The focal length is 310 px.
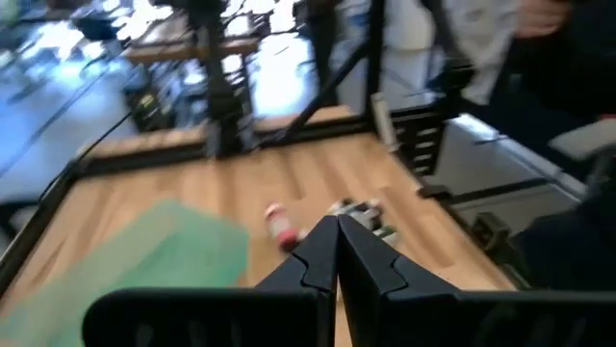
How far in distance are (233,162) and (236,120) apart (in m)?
0.100

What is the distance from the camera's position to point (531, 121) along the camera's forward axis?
2128mm

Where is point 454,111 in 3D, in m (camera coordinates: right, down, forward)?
(0.406, -0.182, 0.871)

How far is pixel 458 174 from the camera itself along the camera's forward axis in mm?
2160

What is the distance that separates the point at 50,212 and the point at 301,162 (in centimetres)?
51.0

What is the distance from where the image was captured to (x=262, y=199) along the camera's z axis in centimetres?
62.0

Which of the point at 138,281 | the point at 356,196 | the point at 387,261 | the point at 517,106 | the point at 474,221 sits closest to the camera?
the point at 387,261

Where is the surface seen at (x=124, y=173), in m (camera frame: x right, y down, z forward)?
(-0.426, -0.005, 0.711)

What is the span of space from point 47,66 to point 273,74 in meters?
2.803

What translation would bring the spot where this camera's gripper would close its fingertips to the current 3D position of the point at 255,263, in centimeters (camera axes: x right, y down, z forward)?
(-9.6, 11.8, 37.9)

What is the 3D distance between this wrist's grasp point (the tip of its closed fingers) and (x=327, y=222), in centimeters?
1.2

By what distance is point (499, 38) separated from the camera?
7.845 ft

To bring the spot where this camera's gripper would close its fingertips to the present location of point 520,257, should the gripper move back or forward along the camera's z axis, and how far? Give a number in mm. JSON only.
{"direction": "forward", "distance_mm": 330}

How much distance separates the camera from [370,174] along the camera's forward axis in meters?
0.677

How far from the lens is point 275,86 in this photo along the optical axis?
3201mm

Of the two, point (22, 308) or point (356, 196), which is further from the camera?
point (356, 196)

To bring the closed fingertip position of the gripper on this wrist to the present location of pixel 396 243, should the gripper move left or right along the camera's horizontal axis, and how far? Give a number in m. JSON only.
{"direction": "right", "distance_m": 0.125}

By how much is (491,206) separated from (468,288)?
1.688 metres

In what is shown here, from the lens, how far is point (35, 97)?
3.325 m

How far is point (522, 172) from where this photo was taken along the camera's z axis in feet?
7.074

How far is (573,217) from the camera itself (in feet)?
2.474

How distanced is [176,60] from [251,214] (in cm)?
141.3

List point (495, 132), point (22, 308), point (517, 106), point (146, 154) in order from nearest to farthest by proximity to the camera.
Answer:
point (22, 308), point (146, 154), point (517, 106), point (495, 132)

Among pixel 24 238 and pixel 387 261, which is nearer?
pixel 387 261

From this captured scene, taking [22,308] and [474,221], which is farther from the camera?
[474,221]

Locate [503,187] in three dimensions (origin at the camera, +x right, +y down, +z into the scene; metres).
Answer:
(1.269, 0.073, 2.025)

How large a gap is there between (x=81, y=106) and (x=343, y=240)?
12.903 ft
